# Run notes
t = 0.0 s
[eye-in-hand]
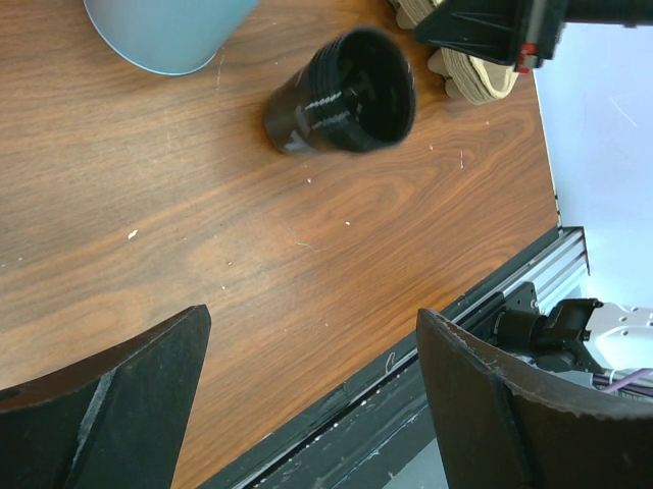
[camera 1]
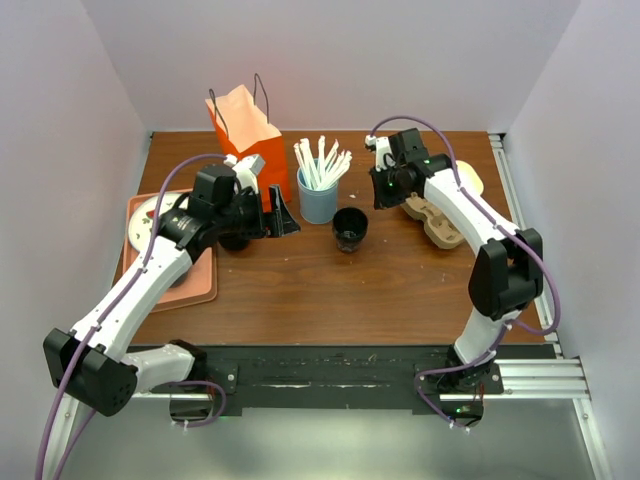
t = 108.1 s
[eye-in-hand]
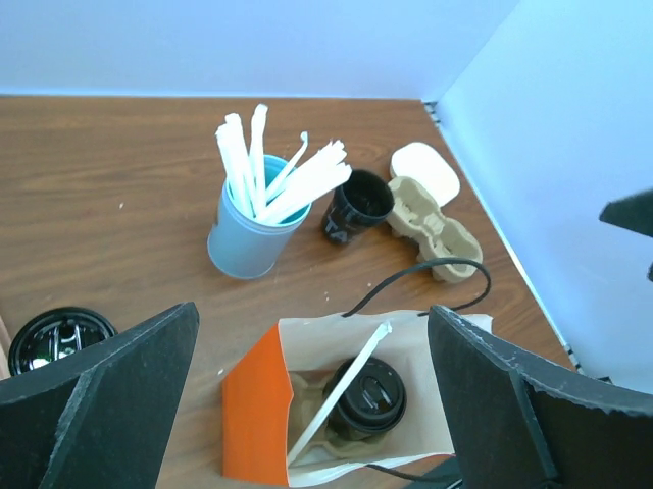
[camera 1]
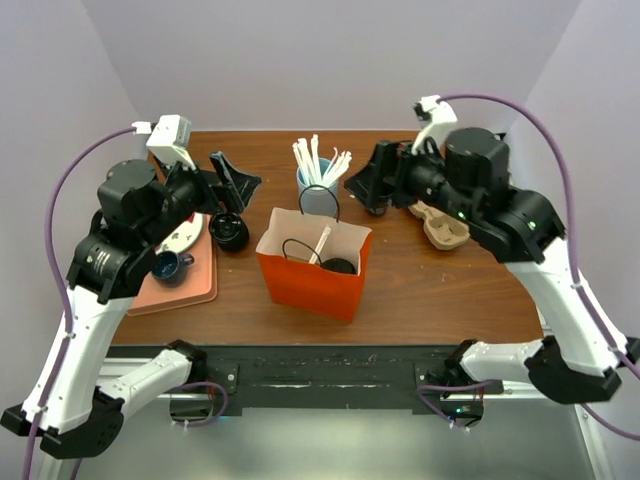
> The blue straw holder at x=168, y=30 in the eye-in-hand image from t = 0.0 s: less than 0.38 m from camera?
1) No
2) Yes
2) Yes
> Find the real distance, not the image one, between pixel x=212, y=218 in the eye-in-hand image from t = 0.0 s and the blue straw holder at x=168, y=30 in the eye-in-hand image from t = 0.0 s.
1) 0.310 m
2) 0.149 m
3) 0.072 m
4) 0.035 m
2) 0.149 m
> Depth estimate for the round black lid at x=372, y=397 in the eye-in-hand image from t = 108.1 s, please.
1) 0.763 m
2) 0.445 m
2) 0.445 m
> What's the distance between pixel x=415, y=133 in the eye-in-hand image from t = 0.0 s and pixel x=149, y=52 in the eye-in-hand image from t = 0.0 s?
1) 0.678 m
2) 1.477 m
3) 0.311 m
3) 0.311 m
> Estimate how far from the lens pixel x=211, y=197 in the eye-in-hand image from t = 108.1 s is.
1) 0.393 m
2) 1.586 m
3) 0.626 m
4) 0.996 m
3) 0.626 m
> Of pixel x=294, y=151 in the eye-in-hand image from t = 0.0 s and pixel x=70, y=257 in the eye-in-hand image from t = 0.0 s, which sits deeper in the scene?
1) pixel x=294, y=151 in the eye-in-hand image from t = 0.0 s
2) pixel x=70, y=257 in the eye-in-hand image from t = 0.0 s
1) pixel x=294, y=151 in the eye-in-hand image from t = 0.0 s
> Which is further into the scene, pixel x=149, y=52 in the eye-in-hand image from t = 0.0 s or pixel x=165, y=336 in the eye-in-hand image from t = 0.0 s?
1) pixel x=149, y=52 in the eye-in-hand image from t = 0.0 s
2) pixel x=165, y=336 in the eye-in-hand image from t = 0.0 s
1) pixel x=149, y=52 in the eye-in-hand image from t = 0.0 s
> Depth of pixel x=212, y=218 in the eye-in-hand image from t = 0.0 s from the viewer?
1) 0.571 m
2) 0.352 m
2) 0.352 m
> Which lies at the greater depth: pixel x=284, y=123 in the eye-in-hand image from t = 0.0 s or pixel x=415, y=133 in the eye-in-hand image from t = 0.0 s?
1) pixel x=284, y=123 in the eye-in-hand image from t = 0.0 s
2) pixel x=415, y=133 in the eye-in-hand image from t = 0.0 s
2) pixel x=415, y=133 in the eye-in-hand image from t = 0.0 s
